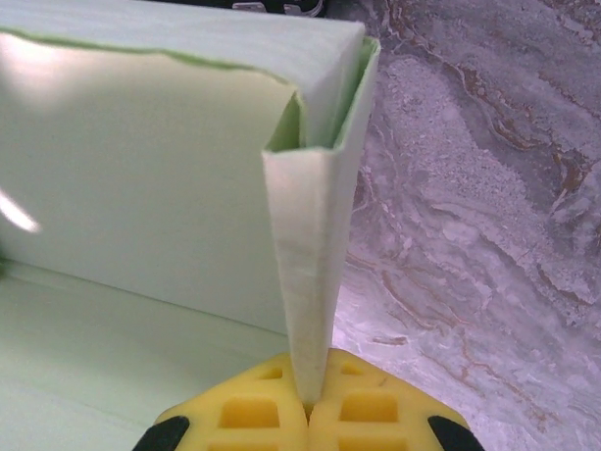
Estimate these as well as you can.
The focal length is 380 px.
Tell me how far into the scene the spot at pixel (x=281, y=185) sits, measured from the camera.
About 44 mm.
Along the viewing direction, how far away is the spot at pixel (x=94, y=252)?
About 135 mm.
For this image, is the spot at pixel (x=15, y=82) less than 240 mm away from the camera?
Yep.
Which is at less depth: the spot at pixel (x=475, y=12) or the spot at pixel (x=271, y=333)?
The spot at pixel (x=271, y=333).
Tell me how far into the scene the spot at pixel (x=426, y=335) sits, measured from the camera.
About 267 mm.
